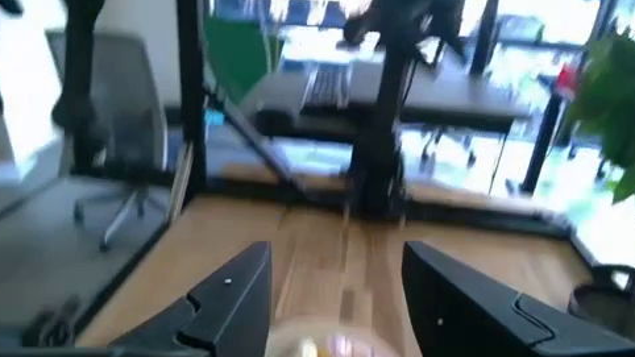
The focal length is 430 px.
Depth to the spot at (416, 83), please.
50.4 in
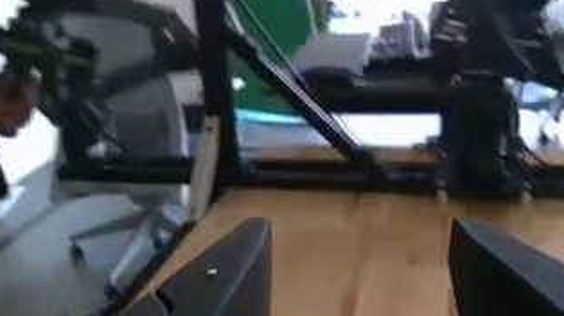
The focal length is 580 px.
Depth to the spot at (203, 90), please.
31.4 in
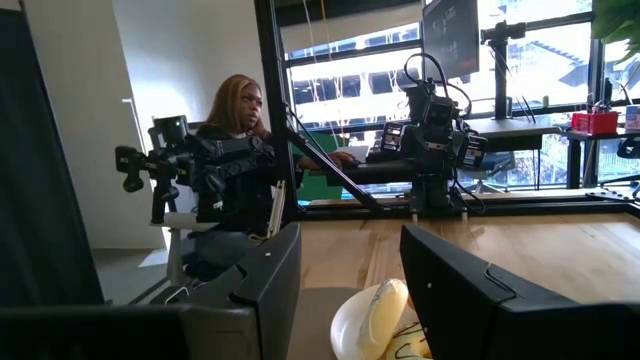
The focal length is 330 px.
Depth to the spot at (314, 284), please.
20.0 in
